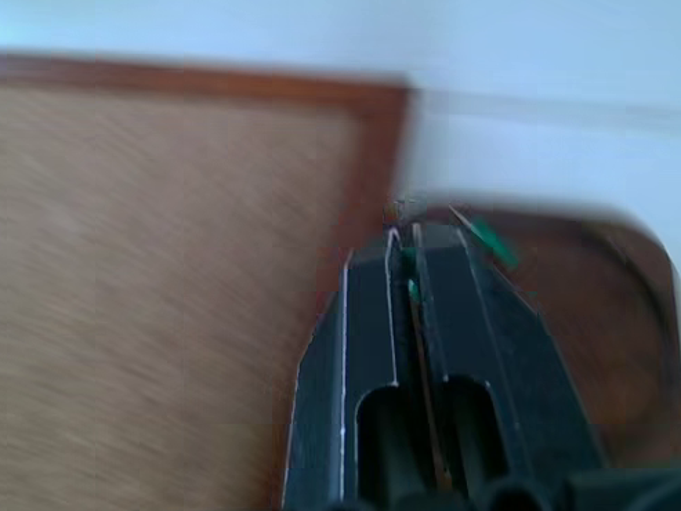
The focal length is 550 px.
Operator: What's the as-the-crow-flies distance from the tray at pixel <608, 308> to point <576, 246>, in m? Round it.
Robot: about 0.02 metres
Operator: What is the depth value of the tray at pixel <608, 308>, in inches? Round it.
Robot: about 6 inches
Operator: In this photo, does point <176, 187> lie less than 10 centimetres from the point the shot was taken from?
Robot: no
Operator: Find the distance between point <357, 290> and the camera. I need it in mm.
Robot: about 77 millimetres
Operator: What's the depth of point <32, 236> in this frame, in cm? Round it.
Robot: about 18 centimetres
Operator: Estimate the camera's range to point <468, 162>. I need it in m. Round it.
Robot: about 0.19 metres
